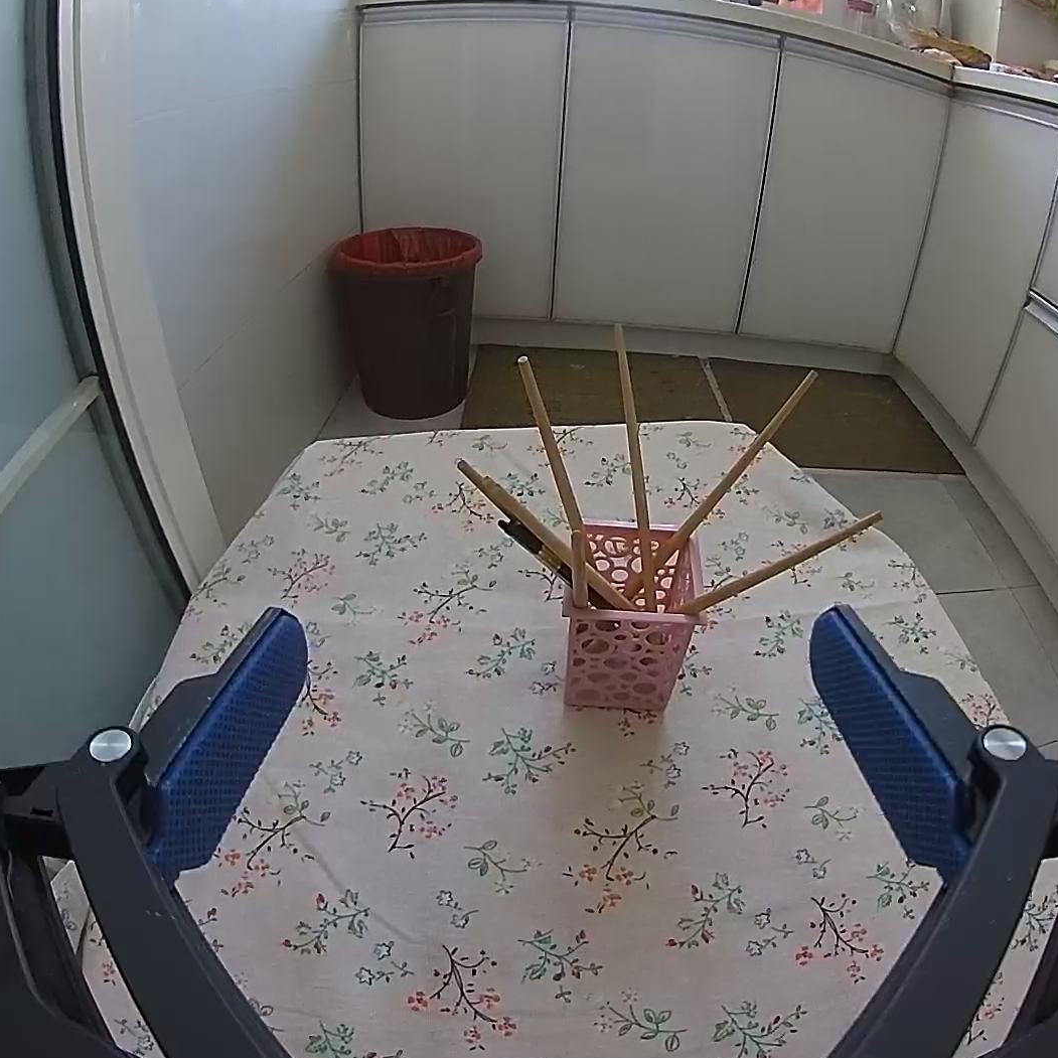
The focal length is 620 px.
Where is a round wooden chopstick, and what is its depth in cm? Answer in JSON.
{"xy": [642, 522], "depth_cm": 36.6}
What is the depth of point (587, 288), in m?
1.26
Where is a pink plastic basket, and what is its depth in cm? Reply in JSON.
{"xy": [625, 658], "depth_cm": 33.8}
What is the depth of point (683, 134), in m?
1.06
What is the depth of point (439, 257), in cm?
114.3
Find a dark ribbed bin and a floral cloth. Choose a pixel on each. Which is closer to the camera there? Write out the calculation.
Dark ribbed bin: pixel (402, 282), depth ≈ 94.2 cm
Floral cloth: pixel (452, 873), depth ≈ 27.3 cm
Compare the depths: 27.3 < 94.2
Closer: floral cloth
